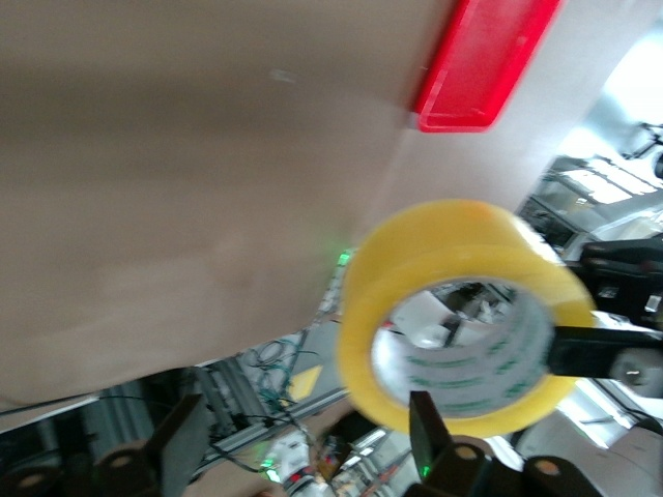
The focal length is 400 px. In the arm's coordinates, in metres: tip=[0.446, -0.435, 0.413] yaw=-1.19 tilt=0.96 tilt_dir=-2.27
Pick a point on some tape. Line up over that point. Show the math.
Tape: pixel (489, 385)
Going straight down, the gripper lands at: (79, 39)
Offset right in the picture ≈ 0.122 m
Offset up in the picture ≈ -0.107 m
Picture right, in the arm's axes = (cos(yaw), sin(yaw)) = (cos(-1.19), sin(-1.19)) = (0.372, -0.928)
Picture up, in the arm's axes = (-sin(yaw), cos(yaw)) = (0.928, 0.372)
Move = offset right * picture right + offset up * picture up = 0.122 * (0.372, -0.928) + (-0.107) * (0.928, 0.372) = (-0.054, -0.153) m
Target = tip + move = (0.446, -0.435) + (-0.054, -0.153) = (0.392, -0.588) m
Length of the move = sqrt((-0.054)^2 + (-0.153)^2) = 0.162 m
Lined up already (within 0.02 m)? 0.162 >= 0.02, so no
